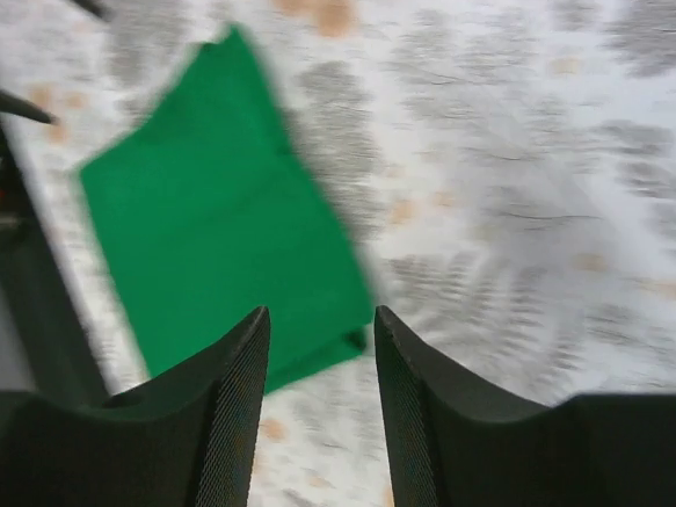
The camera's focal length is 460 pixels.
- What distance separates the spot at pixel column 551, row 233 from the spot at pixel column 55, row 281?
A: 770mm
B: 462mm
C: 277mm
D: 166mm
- B
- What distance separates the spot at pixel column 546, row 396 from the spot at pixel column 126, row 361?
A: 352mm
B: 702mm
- A
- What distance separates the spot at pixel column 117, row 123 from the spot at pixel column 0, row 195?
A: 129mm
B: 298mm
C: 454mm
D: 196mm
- D
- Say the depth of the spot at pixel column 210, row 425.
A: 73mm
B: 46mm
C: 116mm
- A
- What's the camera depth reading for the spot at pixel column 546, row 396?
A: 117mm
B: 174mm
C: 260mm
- C
